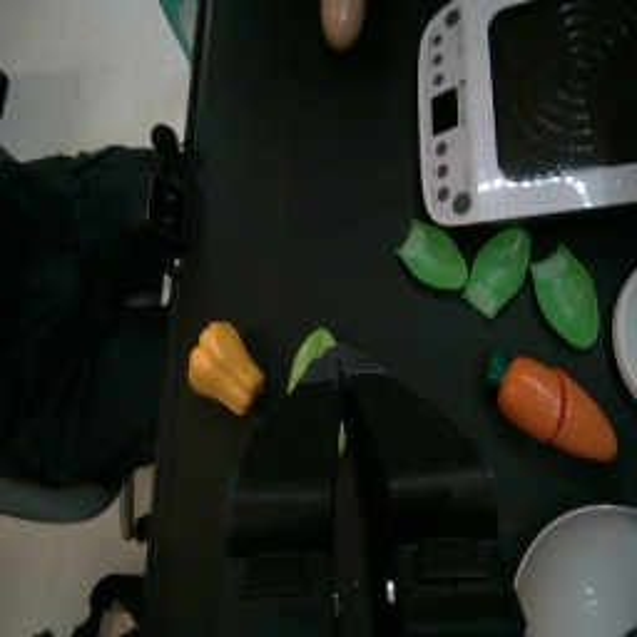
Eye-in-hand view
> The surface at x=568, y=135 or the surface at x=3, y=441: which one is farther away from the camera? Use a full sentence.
When the surface at x=568, y=135 and the surface at x=3, y=441 are compared by camera distance, the farther is the surface at x=3, y=441.
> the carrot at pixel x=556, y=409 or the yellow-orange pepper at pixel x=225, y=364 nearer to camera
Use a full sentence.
Depth-wise, of the carrot at pixel x=556, y=409 and the yellow-orange pepper at pixel x=225, y=364, the nearer is the carrot.
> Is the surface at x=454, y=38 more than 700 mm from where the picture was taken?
No.
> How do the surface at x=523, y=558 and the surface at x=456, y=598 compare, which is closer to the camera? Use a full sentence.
Out of the surface at x=523, y=558 and the surface at x=456, y=598, closest to the camera is the surface at x=456, y=598.
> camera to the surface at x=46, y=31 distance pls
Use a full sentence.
The surface at x=46, y=31 lies at roughly 1722 mm from the camera.
